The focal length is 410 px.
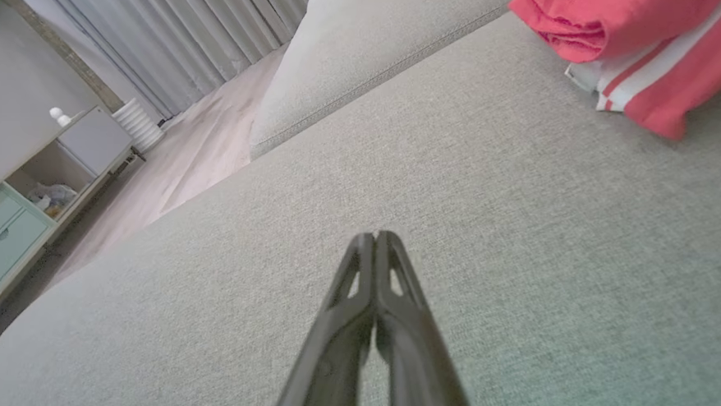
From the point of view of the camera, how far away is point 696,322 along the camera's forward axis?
12.2 cm

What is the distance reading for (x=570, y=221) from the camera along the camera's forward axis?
0.168 meters

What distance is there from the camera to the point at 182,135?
2987 millimetres

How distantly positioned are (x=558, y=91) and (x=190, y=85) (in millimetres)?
4092

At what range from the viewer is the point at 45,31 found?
2.899 metres

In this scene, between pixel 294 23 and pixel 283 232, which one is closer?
pixel 283 232

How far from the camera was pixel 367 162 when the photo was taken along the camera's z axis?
0.287m

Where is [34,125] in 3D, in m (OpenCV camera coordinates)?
(-2.178, -0.518, 2.705)

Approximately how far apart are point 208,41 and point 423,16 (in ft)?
11.549

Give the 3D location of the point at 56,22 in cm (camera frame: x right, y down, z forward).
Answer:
(-248.6, -147.4, 331.4)

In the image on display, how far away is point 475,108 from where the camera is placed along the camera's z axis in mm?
264

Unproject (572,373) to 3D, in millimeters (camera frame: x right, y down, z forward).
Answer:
(71, 57, 131)

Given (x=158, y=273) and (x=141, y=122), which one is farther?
(x=141, y=122)

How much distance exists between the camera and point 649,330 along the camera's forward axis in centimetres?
12.7

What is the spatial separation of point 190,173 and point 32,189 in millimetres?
1117

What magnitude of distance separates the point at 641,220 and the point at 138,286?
365 millimetres

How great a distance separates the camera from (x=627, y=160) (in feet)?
0.571

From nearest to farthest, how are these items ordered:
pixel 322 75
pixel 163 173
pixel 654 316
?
pixel 654 316
pixel 322 75
pixel 163 173

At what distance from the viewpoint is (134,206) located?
2.216m

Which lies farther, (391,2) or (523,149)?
(391,2)

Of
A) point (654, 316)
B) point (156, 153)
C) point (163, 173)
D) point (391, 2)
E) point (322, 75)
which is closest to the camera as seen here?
point (654, 316)

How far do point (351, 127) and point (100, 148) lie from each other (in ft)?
9.489

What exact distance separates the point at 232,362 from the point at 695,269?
0.210 meters
